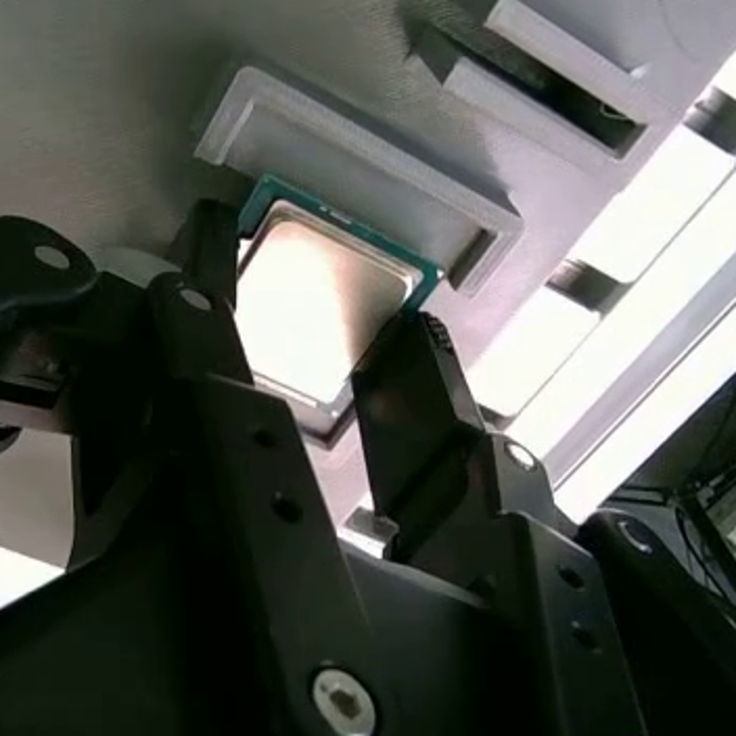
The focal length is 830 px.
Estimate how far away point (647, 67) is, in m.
0.142
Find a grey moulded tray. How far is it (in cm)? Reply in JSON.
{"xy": [274, 126], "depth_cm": 13.7}
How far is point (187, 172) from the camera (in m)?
0.153
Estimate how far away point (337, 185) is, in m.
0.143
